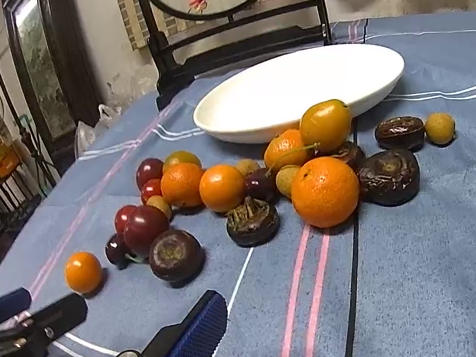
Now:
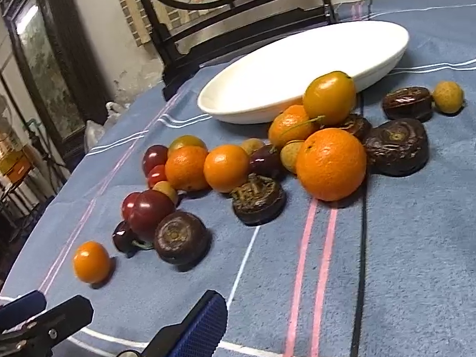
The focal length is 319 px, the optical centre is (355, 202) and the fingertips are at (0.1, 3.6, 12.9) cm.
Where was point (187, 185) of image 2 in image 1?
[181, 202]
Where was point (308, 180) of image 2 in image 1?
[303, 207]
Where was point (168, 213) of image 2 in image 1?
[163, 231]
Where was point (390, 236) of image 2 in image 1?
[380, 265]
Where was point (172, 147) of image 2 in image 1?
[168, 162]
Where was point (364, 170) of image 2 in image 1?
[356, 199]
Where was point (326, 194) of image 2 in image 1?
[319, 221]
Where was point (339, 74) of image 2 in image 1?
[336, 102]
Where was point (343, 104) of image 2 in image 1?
[338, 132]
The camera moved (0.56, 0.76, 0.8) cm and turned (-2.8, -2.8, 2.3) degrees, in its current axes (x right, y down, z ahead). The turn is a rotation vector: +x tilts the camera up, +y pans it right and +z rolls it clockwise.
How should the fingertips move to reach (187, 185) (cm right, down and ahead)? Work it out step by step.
Same point in image 1: (181, 202)
Lens distortion: large, but it mostly cancels out here
Without the rotation = (181, 202) rotated by (2.8, 2.8, -2.3) degrees = (200, 193)
Shift in x = 200 - 187 = 13 px
Pixels from centre = 200 - 355 = -155 px
Depth = (focal length * move right - pixels from centre * move ahead) / shift = (319 * 0.56 - (-155) * 0.8) / 13 = (178.64 - (-124)) / 13 = 302.64 / 13 = 23.3 cm
Right of the camera: about -13.7 cm
Down from the camera: about -1.4 cm
Offset = (right, down, depth) - fingertips = (-13.7, -1.4, 23.3) - (0.1, 3.6, 12.9) = (-13.8, -5.0, 10.4) cm
Between the fingers? no
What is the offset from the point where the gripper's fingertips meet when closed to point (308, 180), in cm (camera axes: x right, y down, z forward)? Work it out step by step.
Same point in image 1: (303, 207)
Lens distortion: small
Without the rotation = (303, 207) rotated by (2.8, 2.8, -2.3) degrees = (319, 193)
Shift in y = 193 - 180 = 13 px
Pixels from centre = 193 - 202 = -9 px
Depth = (focal length * move down - pixels from centre * move ahead) / shift = (319 * 0.76 - (-9) * 0.8) / 13 = (242.44 - (-7.2)) / 13 = 249.64 / 13 = 19.2 cm
Right of the camera = (x - centre x) * depth / focal length = (308 - 355) * 19.2 / 319 = -2.8 cm
Down from the camera = (y - centre y) * depth / focal length = (180 - 202) * 19.2 / 319 = -1.3 cm
Offset = (right, down, depth) - fingertips = (-2.8, -1.3, 19.2) - (0.1, 3.6, 12.9) = (-2.9, -4.9, 6.3) cm
Between the fingers? no
